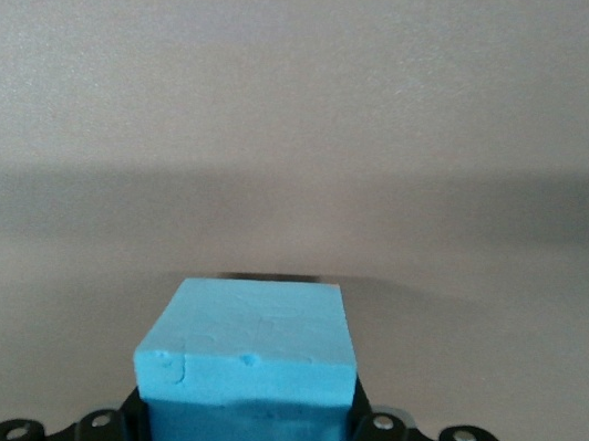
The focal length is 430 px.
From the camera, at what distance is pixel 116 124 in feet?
0.574

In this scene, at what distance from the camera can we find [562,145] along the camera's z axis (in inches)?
6.93

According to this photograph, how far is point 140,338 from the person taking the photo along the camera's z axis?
7.62 inches

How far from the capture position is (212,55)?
6.67 inches

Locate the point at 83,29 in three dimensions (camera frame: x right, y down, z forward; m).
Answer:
(-0.083, -0.076, 0.168)

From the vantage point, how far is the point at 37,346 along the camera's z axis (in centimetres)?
19.5

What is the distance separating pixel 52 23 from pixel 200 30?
5.9 cm

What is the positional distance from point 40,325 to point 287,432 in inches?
5.53

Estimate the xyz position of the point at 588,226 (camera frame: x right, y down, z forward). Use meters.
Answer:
(0.123, 0.002, 0.182)

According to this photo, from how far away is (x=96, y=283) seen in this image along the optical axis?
0.189 meters

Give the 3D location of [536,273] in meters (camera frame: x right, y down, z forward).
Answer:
(0.104, 0.023, 0.187)

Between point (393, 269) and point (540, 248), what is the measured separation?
0.206 feet

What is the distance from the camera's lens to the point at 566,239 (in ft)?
0.602

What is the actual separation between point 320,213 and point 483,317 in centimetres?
8.6

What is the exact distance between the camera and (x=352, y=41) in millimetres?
169

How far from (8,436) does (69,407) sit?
116mm

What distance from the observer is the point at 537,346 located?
0.193 meters

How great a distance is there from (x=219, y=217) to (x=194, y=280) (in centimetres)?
3.4
